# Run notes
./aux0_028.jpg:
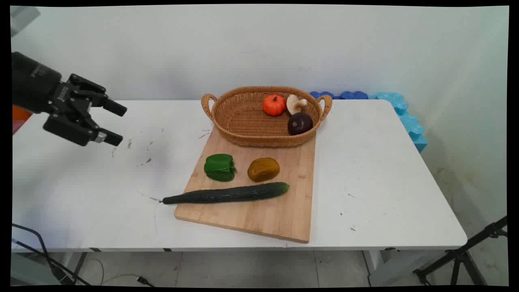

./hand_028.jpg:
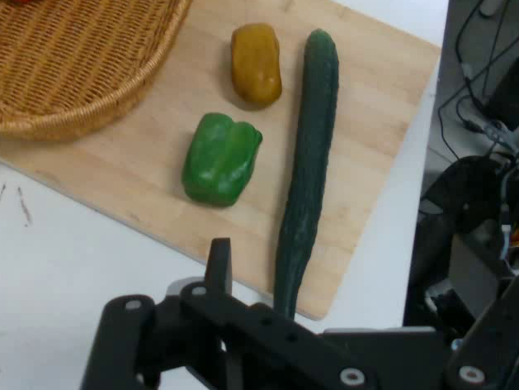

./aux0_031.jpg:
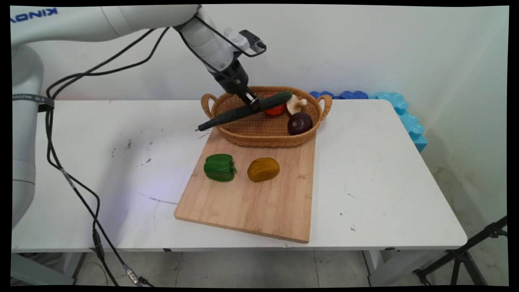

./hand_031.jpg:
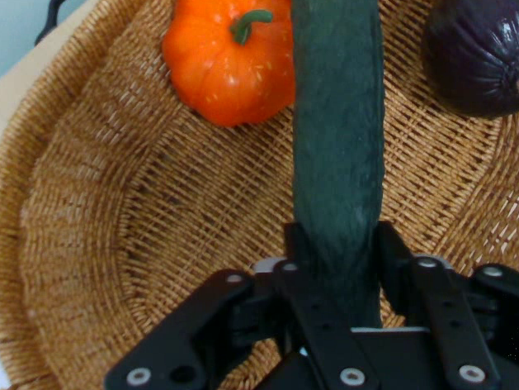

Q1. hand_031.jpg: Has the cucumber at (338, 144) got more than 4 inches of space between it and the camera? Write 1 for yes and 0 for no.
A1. 1

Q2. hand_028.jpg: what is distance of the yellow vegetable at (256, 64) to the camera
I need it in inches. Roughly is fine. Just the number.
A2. 20

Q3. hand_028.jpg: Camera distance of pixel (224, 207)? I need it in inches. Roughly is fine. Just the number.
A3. 20

